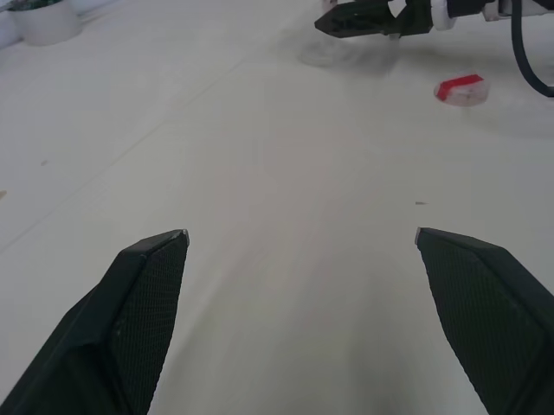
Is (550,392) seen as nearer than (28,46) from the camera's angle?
Yes

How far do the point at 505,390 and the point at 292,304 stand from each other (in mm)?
109

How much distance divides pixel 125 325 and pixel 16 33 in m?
0.632

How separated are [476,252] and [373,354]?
0.244 ft

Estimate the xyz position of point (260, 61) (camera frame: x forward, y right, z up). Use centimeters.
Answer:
(37.7, -1.8, 16.6)

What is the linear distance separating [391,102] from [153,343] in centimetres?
28.0

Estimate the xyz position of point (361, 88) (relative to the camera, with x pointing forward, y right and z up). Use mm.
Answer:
(313, 79, 113)

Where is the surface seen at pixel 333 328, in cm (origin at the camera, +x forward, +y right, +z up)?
(15.1, 2.5, -5.3)

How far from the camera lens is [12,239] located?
21.9cm

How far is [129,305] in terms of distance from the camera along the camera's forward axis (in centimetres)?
6.4

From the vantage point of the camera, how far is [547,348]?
0.183 ft

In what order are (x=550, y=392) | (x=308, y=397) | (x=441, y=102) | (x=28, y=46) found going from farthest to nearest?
(x=28, y=46) > (x=441, y=102) > (x=308, y=397) > (x=550, y=392)

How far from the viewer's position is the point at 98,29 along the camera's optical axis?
518 millimetres

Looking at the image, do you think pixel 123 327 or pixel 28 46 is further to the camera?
pixel 28 46

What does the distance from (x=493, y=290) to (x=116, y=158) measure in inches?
10.75

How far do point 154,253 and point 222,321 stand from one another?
0.319ft

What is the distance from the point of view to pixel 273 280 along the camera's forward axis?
17.8 centimetres

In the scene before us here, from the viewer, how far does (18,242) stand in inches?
8.50

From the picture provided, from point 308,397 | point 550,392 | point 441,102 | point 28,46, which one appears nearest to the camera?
point 550,392

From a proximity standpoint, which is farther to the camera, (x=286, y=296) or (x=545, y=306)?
(x=286, y=296)

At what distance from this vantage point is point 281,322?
16.0 cm

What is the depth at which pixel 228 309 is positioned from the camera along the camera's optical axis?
0.169 m

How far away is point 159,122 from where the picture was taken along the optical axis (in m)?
0.307
